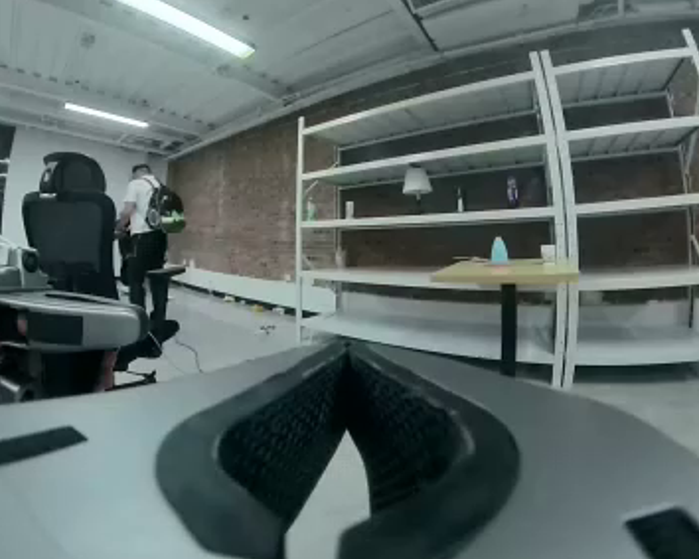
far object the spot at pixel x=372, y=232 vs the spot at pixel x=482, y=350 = the spot at pixel x=372, y=232
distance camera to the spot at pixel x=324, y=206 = 3.04 m
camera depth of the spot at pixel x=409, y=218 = 1.89 m
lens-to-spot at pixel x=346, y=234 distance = 2.99 m
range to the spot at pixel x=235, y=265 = 4.05 m
